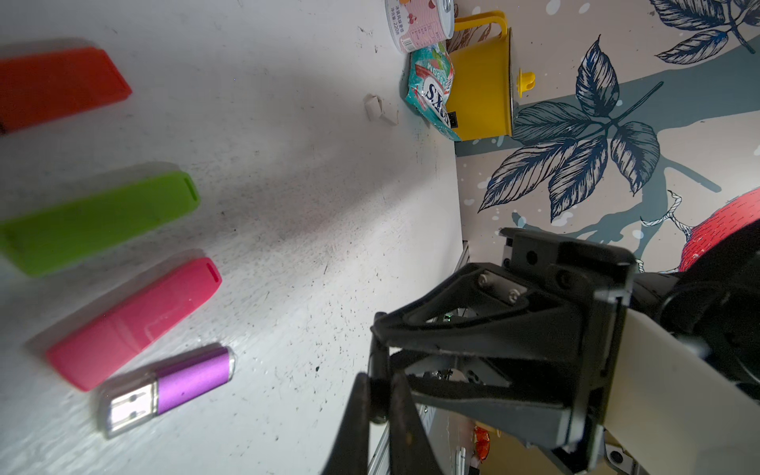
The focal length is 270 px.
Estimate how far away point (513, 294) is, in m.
0.13
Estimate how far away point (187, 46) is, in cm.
12.8
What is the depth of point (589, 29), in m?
0.49
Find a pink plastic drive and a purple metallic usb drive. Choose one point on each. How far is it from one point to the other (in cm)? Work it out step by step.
Pink plastic drive: pixel (135, 321), depth: about 10.4 cm
Purple metallic usb drive: pixel (189, 377), depth: about 12.0 cm
Difference across the image: about 3.0 cm
Depth difference = 12.0 - 10.4 = 1.6 cm
Total distance = sqrt(difference across the image^2 + depth difference^2) = sqrt(3.0^2 + 1.6^2) = 3.4 cm
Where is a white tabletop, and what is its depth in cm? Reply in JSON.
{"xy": [307, 185], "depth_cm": 19.9}
